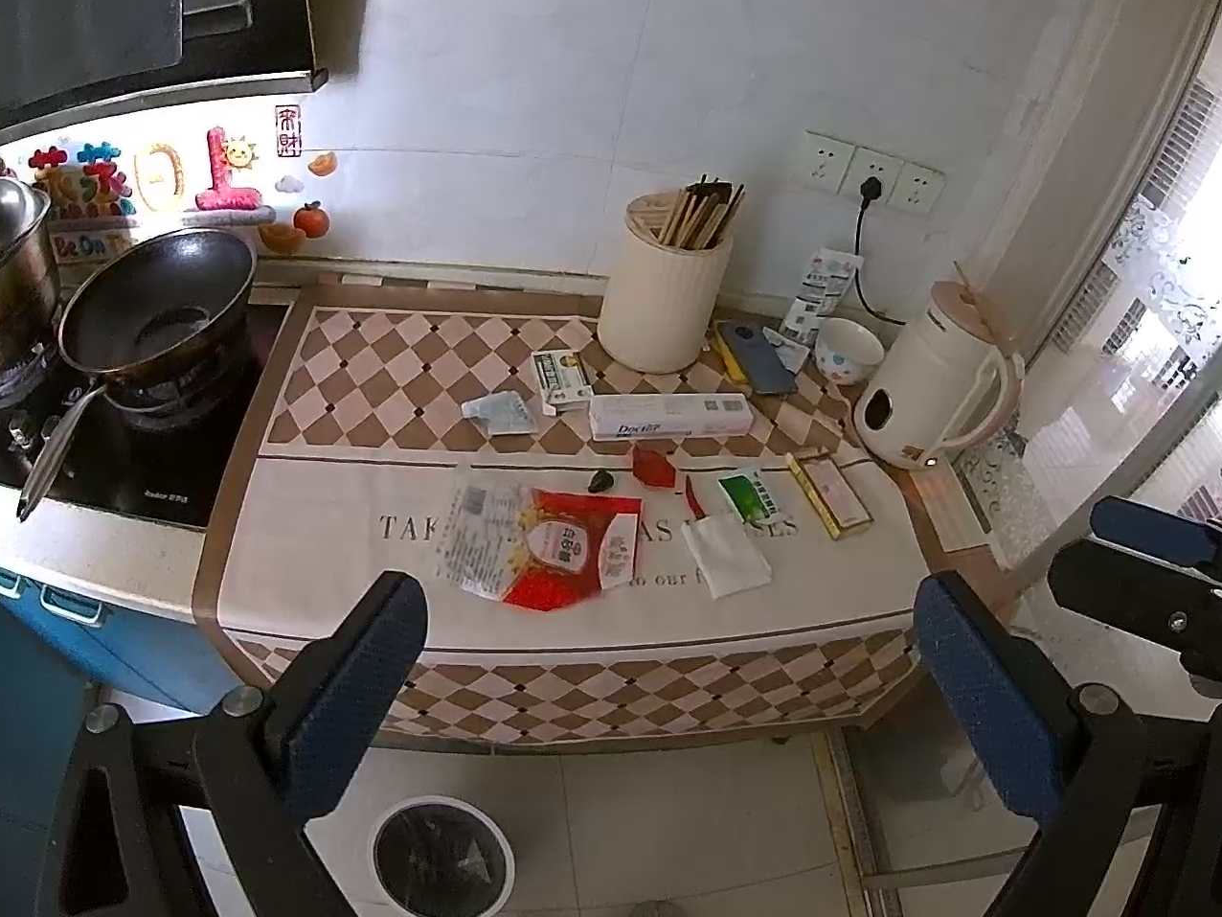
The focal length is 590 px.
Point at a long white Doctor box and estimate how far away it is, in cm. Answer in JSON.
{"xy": [670, 416], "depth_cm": 73.8}
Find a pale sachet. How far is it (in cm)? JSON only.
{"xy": [500, 414], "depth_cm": 71.0}
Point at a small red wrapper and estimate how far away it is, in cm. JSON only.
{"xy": [651, 467], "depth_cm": 69.9}
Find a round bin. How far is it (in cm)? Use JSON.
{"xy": [442, 859], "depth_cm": 78.7}
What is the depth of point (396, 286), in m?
0.816
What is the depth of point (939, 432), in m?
0.737
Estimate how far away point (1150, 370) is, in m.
0.574
